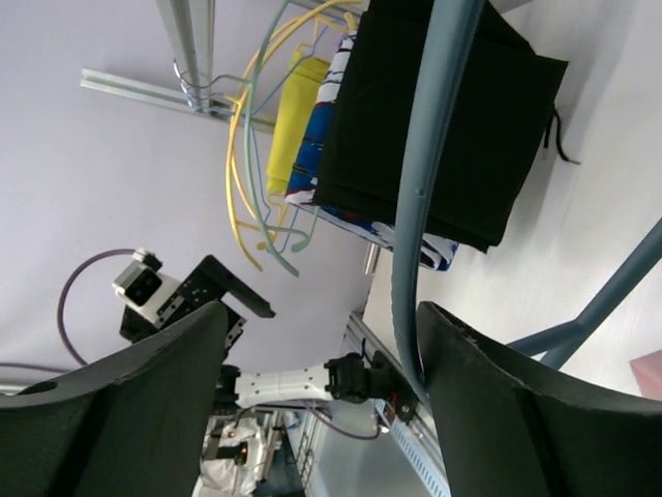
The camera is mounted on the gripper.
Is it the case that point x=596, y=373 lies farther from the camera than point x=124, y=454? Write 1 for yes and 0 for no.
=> 1
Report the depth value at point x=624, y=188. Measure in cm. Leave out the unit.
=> 46.3
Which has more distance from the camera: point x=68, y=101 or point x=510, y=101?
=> point x=68, y=101
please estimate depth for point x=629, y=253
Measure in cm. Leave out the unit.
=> 44.5
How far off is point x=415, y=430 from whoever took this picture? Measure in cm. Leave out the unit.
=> 76.5
